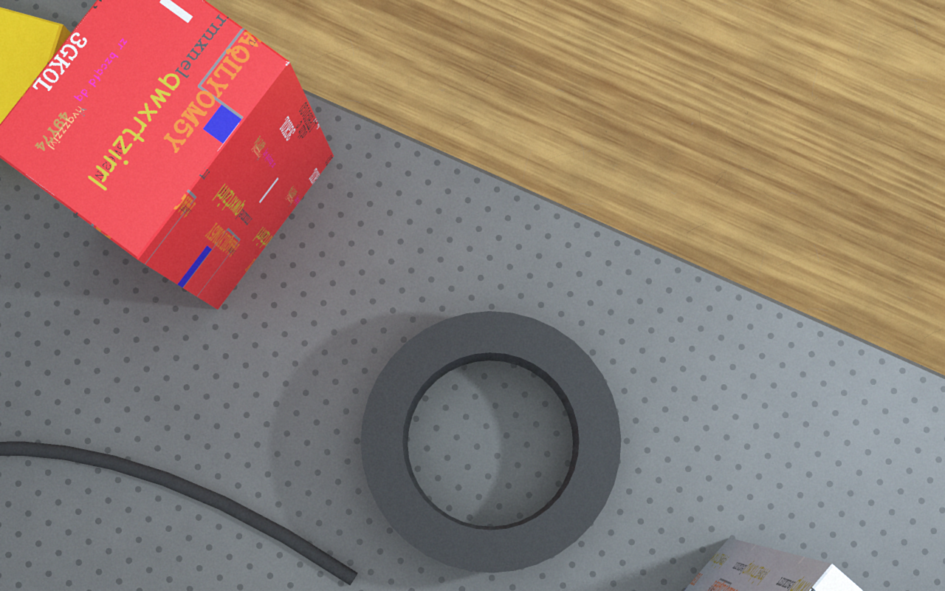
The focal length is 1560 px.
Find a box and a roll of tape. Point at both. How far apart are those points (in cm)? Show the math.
Box: at (170, 138), depth: about 56.1 cm
Roll of tape: at (526, 353), depth: about 67.4 cm
Difference across the image: about 15.5 cm
Depth difference = 67.4 - 56.1 = 11.3 cm
Distance = sqrt(difference across the image^2 + depth difference^2) = sqrt(15.5^2 + 11.3^2) = 19.2 cm
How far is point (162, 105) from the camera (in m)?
0.56
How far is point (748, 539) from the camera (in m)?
0.71
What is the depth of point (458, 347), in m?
0.68
